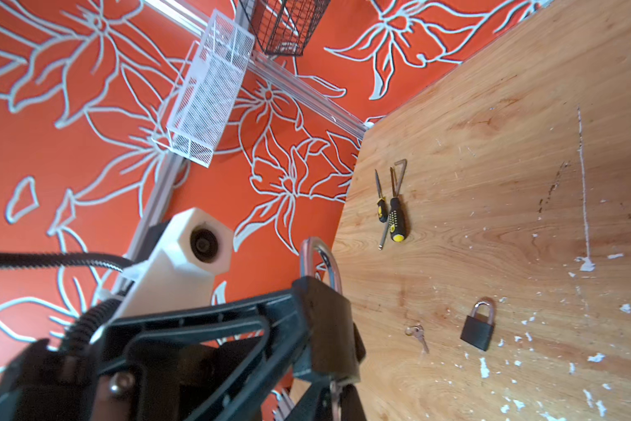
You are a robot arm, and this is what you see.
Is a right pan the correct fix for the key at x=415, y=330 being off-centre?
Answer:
Yes.
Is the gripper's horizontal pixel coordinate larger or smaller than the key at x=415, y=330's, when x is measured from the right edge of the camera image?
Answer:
Larger.
